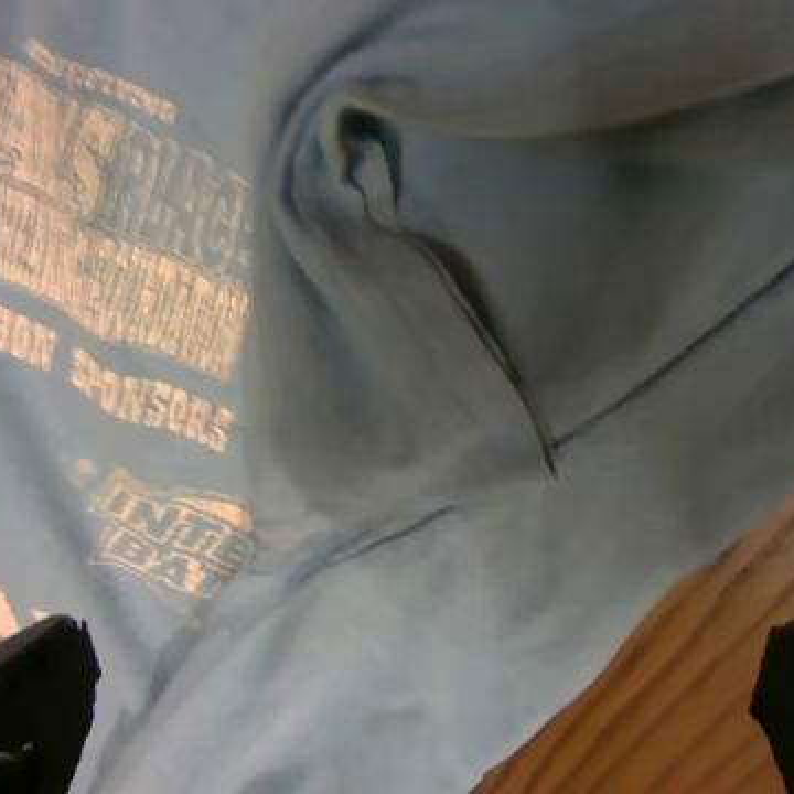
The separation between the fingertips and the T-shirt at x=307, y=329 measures 3.3 in.
